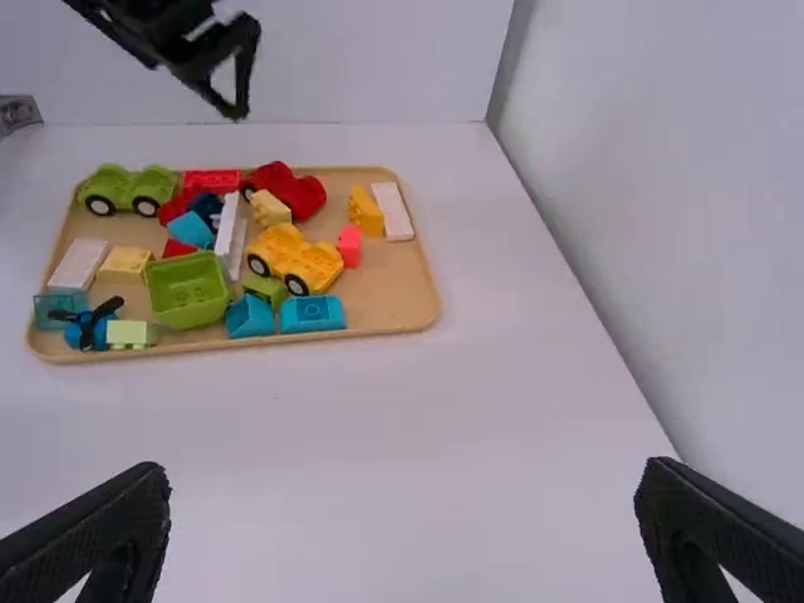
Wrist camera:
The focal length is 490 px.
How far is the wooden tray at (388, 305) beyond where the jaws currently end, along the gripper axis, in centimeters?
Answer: 39.3 cm.
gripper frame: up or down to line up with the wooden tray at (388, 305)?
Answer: Down.
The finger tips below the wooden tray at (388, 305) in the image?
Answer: Yes.
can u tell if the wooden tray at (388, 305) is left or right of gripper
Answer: Left.
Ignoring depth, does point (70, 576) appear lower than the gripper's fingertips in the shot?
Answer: Yes.
